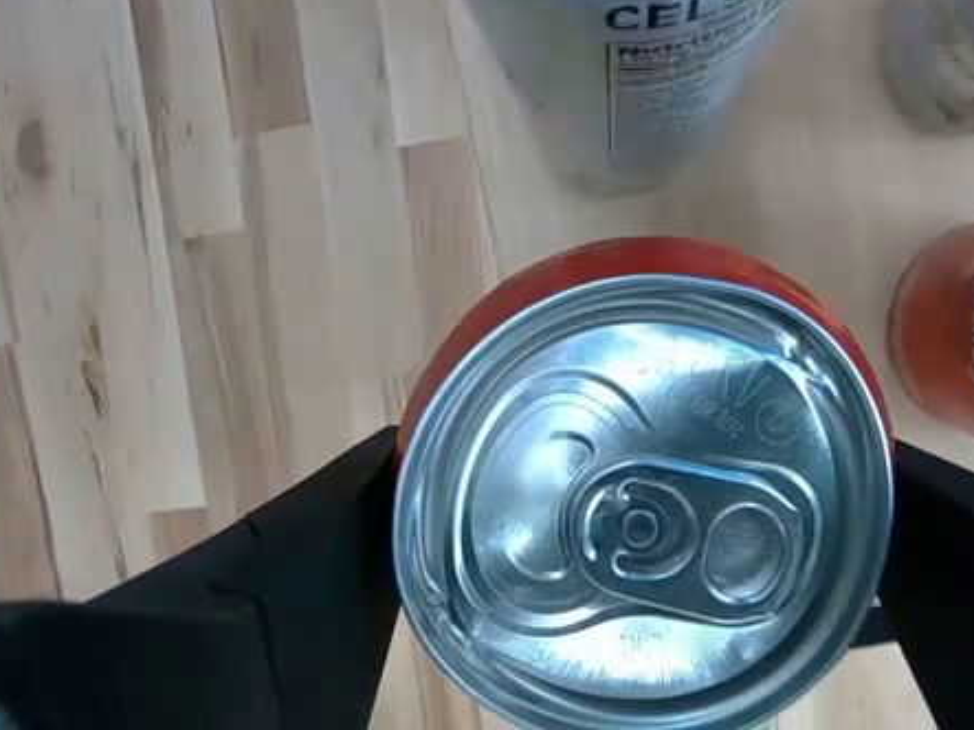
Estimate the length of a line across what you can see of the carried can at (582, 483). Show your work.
Actual size ≈ 5.7 cm
Endpoints: (399, 483), (891, 483)
Apparent size = 891 − 399 = 492 px
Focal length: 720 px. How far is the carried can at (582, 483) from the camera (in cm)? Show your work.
Distance from the camera = focal length × actual size ÷ apparent size = 720 × 5.7 ÷ 492 = 8.3 cm
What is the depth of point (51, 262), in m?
0.38
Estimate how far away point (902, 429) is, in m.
0.22
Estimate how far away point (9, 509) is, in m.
0.39
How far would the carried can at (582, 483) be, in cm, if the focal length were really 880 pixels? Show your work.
Distance from the camera = focal length × actual size ÷ apparent size = 880 × 5.7 ÷ 492 = 10.2 cm
